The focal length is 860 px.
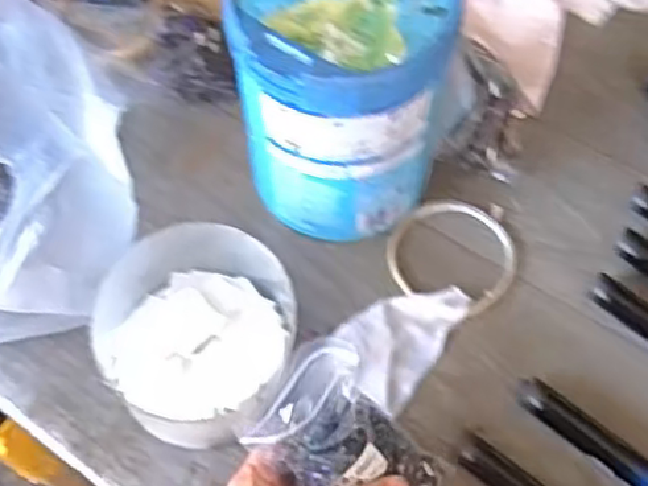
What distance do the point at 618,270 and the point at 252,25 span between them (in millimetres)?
292

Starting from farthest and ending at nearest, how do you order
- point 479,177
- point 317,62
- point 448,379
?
point 479,177 > point 448,379 > point 317,62

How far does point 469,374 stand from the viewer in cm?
55.3

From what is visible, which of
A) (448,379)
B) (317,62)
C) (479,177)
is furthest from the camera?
(479,177)

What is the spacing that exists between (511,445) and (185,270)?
0.739ft

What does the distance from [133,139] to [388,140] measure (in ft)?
0.736

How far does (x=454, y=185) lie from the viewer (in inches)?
23.95

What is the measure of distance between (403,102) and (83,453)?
0.926ft

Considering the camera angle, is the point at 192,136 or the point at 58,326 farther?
the point at 192,136

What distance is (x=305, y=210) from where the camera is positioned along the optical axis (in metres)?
0.560

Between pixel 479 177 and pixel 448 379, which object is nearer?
pixel 448 379

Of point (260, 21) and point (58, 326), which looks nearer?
point (260, 21)

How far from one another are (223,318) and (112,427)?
94 mm

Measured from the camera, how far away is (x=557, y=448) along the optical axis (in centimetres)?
53.5

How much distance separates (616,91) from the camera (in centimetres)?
62.7

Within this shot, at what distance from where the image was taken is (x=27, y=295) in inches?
21.66

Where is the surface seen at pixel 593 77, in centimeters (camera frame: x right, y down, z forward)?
(19.8, -12.3, 63.2)

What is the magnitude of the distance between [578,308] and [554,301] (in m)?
0.015

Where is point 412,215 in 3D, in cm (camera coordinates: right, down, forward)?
(6.1, -2.0, 60.1)

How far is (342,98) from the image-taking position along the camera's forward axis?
0.435m

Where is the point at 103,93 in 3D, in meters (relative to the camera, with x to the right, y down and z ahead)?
(-0.160, -0.108, 0.610)

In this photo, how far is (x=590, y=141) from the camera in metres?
0.611

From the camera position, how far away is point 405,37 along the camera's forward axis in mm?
442
